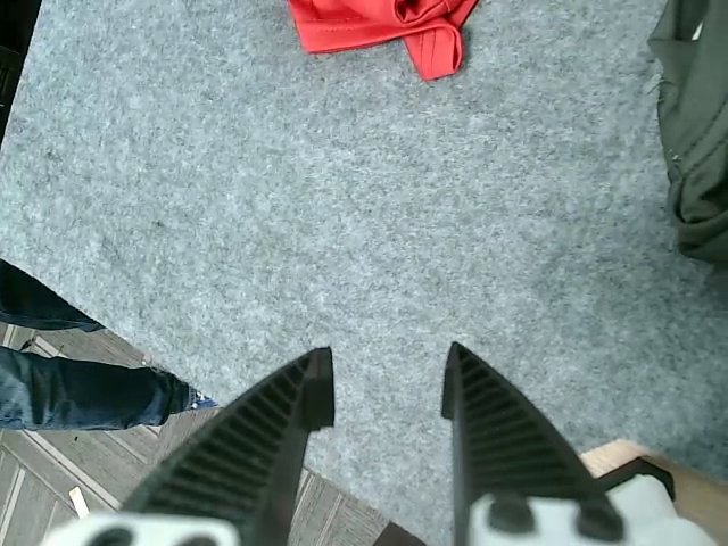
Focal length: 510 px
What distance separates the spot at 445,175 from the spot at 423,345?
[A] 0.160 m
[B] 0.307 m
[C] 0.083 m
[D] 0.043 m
[C] 0.083 m
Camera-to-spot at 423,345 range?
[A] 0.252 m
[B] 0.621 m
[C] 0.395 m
[A] 0.252 m
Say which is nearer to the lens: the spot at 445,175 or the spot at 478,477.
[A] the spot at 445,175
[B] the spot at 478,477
[B] the spot at 478,477
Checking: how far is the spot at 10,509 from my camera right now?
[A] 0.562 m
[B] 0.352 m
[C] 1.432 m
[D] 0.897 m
[C] 1.432 m
